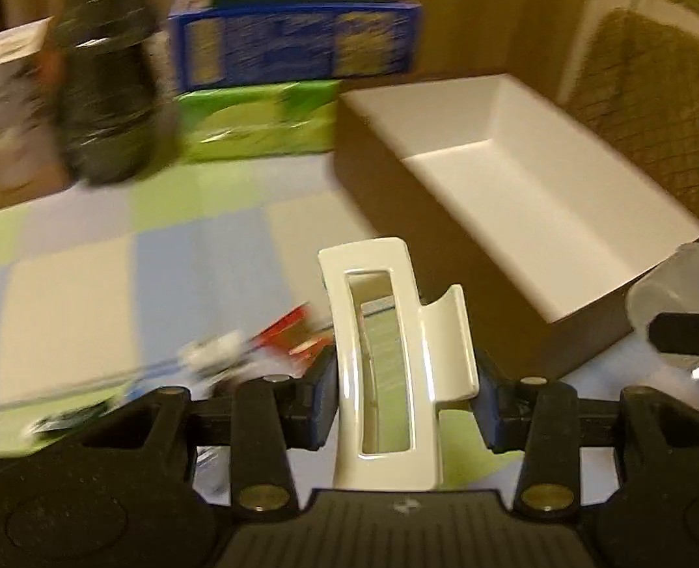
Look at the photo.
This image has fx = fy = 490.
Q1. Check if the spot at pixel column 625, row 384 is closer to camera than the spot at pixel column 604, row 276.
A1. yes

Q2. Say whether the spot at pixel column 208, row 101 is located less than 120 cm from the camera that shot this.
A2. yes

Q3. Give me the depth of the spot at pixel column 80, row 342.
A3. 38.4 cm

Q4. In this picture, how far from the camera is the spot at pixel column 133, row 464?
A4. 6.8 cm

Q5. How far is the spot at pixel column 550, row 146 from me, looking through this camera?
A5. 53.7 cm

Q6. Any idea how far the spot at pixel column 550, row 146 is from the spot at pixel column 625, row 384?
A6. 30.5 cm

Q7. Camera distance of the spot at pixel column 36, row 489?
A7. 5.9 cm

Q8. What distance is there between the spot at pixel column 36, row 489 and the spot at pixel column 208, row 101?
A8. 51.9 cm

